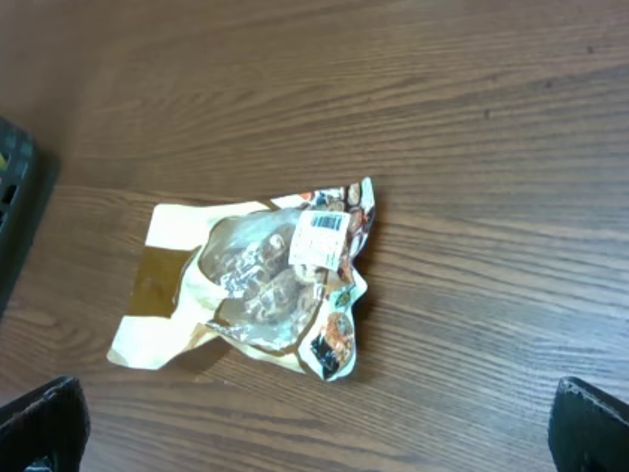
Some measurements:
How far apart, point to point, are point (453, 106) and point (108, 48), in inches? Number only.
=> 21.5
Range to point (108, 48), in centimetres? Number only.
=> 69.6
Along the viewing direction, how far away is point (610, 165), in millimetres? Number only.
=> 305
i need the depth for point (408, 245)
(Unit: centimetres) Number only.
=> 36.0
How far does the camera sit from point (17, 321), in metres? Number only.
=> 0.597
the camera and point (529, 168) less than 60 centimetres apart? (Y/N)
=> Y
